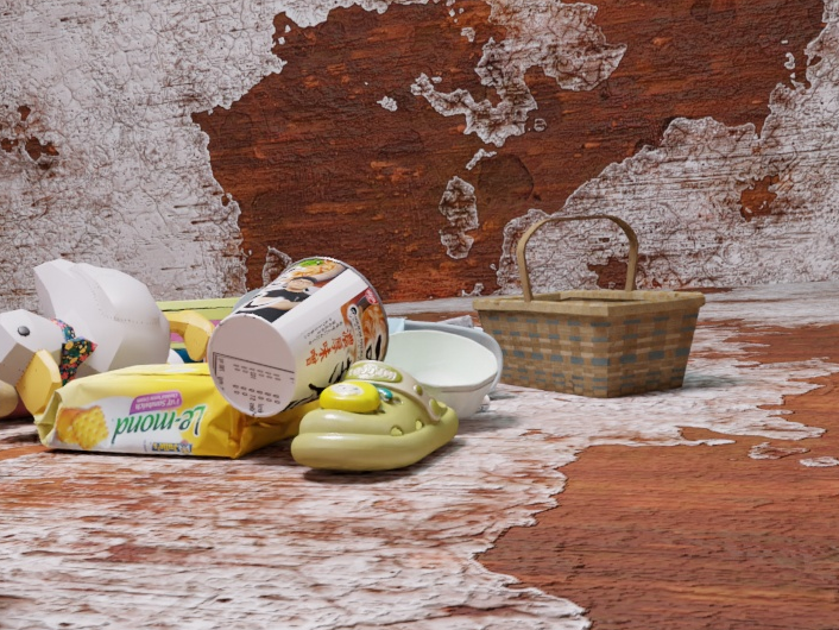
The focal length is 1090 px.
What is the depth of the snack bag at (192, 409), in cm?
101.9
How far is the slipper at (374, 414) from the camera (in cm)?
87.5
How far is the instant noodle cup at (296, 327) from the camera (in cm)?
91.1
